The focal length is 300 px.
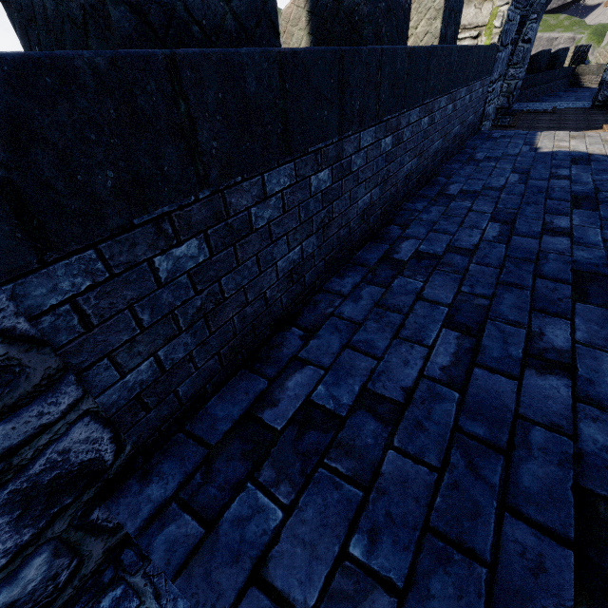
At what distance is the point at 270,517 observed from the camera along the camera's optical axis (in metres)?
1.38

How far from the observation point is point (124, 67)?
1.06m

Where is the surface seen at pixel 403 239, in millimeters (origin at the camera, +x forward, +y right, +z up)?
(3441, 1124, 726)

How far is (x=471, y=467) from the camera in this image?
4.89 feet

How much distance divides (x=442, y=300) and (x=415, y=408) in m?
1.12

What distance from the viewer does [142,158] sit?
1199 millimetres

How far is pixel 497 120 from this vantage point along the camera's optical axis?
1362cm

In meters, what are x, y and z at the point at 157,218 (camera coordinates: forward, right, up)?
(1.32, -0.64, 0.37)

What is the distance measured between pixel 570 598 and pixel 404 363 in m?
1.19

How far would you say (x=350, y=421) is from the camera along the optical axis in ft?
5.73

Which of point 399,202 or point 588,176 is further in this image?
point 588,176

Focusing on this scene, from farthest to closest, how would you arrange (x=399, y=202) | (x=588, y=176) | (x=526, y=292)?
(x=588, y=176) → (x=399, y=202) → (x=526, y=292)

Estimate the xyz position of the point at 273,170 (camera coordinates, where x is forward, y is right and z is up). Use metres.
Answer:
(1.85, -0.19, 0.81)

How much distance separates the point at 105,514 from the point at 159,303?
109 centimetres

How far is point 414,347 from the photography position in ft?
7.04

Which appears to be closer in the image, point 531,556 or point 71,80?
point 71,80

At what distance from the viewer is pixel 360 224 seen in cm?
321

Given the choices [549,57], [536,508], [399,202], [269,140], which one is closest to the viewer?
[536,508]

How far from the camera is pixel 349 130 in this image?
245 centimetres

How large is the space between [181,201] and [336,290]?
163 cm

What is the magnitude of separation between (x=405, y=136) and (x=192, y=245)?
3151mm

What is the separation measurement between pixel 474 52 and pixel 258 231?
585 cm

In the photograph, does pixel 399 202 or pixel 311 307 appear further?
pixel 399 202
